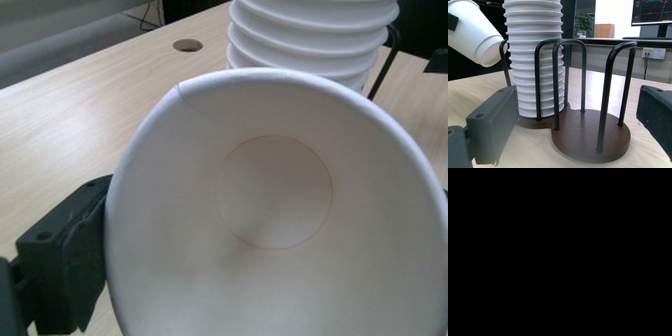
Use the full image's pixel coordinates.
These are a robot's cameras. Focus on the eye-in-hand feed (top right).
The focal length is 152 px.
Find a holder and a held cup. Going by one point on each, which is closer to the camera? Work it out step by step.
Holder: at (588, 136), depth ~ 19.3 cm
Held cup: at (469, 31), depth ~ 23.6 cm
Comparison: 19.3 < 23.6
Closer to the camera: holder
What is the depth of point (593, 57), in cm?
165.0
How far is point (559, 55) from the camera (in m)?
0.225
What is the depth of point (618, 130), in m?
0.204
